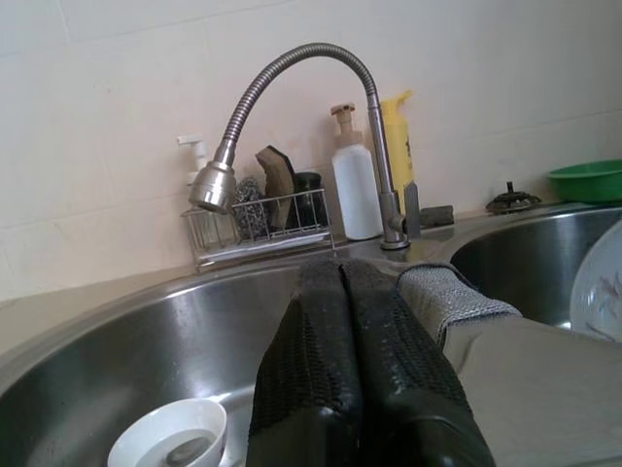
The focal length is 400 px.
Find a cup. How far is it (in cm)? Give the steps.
Position in the image: (169, 442)
Edges: (123, 432), (226, 432)
Size in pixels = 226 - 123 = 103 px
True size ≈ 11.0 cm
Depth = focal length * true size / size in pixels = 400 * 11.0 / 103 = 42.7 cm
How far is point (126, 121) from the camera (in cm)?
58.3
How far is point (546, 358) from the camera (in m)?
0.22
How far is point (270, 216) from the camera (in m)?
0.55
